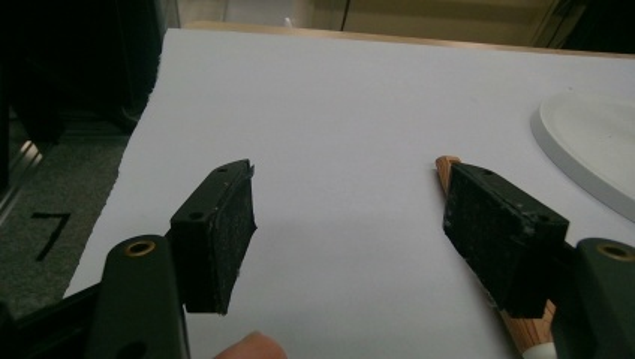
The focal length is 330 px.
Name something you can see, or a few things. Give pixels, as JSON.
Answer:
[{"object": "wooden handle", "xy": [447, 166]}]

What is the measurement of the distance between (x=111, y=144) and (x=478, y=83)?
4.135 ft

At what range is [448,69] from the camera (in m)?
0.353

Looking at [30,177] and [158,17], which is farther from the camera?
[158,17]

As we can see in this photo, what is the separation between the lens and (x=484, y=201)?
0.282 feet

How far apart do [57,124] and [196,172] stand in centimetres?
128.9

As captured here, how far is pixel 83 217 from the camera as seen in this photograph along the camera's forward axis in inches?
37.28

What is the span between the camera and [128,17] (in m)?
1.060

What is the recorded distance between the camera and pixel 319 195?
0.184m

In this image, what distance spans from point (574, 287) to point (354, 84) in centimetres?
25.5

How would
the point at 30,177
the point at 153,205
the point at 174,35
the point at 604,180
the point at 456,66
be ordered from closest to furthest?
1. the point at 153,205
2. the point at 604,180
3. the point at 174,35
4. the point at 456,66
5. the point at 30,177

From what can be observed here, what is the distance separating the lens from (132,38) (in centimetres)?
109.5

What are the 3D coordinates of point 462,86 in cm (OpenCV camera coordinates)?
(14.4, -9.4, 32.3)

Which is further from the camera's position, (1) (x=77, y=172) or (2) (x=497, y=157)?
(1) (x=77, y=172)

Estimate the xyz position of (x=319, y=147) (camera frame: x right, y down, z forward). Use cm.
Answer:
(0.1, -2.2, 21.8)

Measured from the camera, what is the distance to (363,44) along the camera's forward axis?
0.380 m

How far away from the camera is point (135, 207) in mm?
163

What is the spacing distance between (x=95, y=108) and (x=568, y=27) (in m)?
1.997
